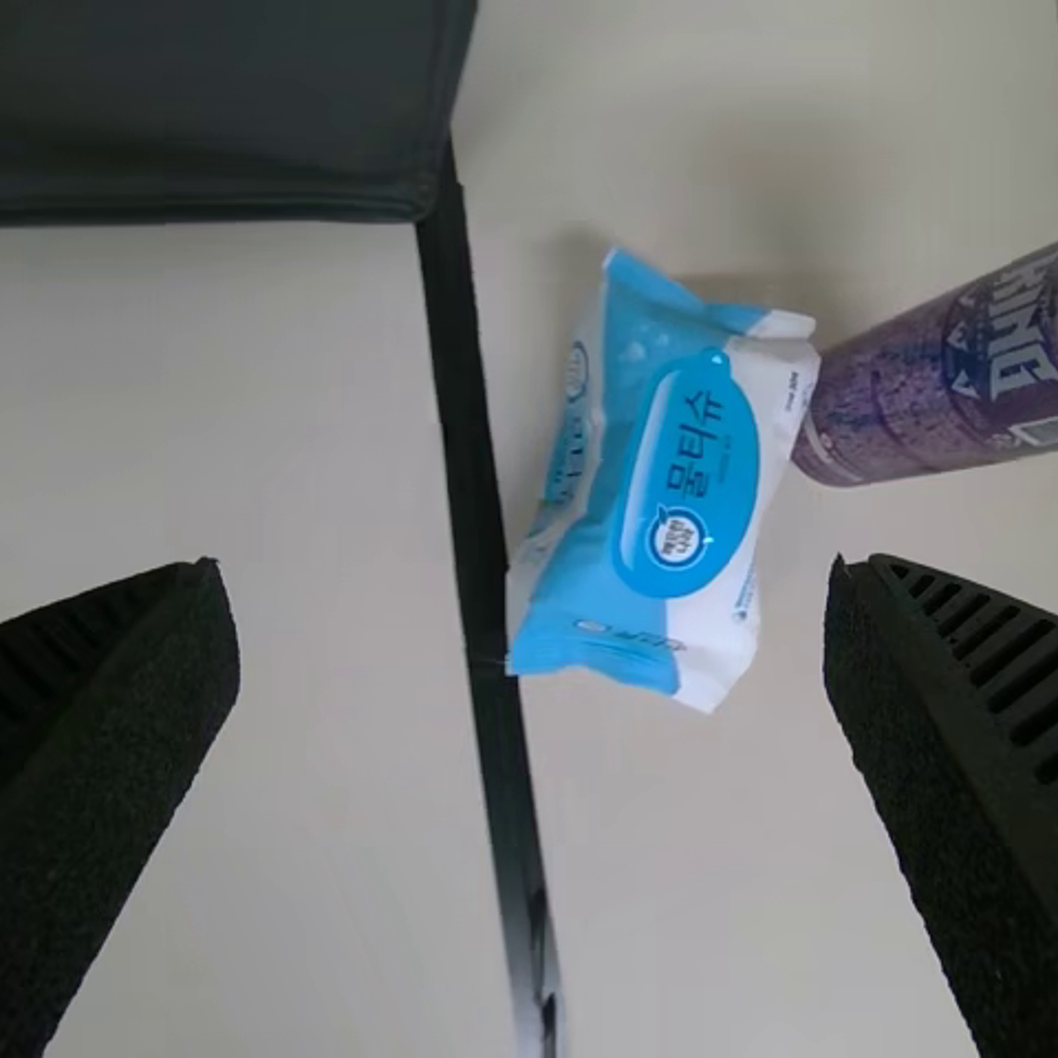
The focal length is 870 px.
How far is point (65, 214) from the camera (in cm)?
27.5
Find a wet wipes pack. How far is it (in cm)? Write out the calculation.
Location: (688, 391)
Opposite edges: (617, 680), (701, 301)
Size in pixels = √((701 − 617)² + (680 − 301)²) = 388 px
Actual size ≈ 13.7 cm
Depth = focal length × actual size ÷ size in pixels = 870 × 13.7 ÷ 388 = 30.7 cm
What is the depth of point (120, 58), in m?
0.215
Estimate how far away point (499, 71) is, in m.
0.328
